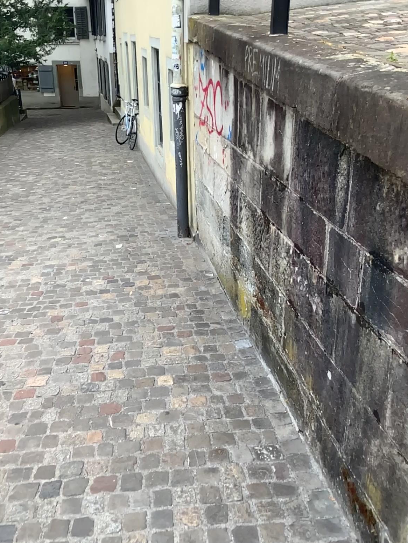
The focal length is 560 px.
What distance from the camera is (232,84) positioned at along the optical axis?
10.5ft

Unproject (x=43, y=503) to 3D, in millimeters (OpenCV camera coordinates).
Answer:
(-592, 861, 2074)

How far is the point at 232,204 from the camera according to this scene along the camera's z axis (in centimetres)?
342

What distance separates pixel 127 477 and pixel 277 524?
24.0 inches

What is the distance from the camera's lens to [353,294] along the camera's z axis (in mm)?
1777

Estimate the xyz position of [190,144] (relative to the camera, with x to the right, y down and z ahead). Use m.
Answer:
(-0.11, -1.06, 4.63)

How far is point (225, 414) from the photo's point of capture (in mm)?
2582

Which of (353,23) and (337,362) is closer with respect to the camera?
(337,362)

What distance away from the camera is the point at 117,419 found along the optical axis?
101 inches

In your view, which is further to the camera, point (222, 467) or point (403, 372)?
point (222, 467)

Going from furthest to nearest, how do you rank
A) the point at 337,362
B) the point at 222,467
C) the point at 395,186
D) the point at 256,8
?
the point at 256,8, the point at 222,467, the point at 337,362, the point at 395,186

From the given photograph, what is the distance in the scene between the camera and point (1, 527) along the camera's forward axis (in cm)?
197

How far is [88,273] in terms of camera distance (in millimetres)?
4385

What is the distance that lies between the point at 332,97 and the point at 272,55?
677mm

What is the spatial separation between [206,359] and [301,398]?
0.81m

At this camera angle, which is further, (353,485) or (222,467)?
(222,467)

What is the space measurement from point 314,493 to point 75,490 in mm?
899

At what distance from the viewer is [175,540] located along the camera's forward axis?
6.22ft

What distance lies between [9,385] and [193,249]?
7.57 feet

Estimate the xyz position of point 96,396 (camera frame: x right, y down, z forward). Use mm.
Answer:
(-531, 617, 2760)

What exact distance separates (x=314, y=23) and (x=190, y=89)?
132cm

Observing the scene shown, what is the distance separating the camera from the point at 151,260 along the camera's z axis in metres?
4.63

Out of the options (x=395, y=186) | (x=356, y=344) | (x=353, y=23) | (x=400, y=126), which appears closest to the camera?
(x=400, y=126)
